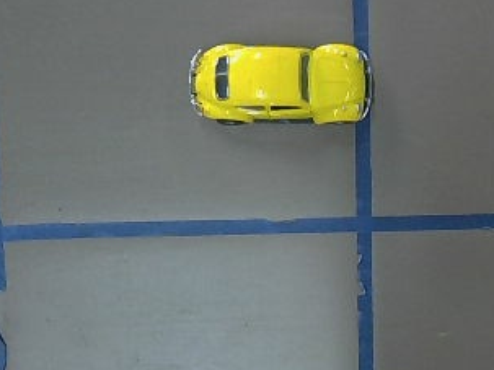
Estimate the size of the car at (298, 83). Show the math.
Real size ~ 11.1 cm
Edges: (189, 85), (370, 83)
Size in the image = sqrt((370 - 189)**2 + (85 - 83)**2) = 181 px
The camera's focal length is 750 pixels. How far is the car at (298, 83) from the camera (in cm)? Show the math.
Depth = focal length * real size / size in the image = 750 * 11.1 / 181 = 46.0 cm
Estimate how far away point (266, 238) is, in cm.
49.7
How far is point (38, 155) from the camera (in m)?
0.489
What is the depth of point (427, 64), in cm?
48.8
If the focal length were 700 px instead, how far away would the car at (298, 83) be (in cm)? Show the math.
Depth = focal length * real size / size in the image = 700 * 11.1 / 181 = 42.9 cm
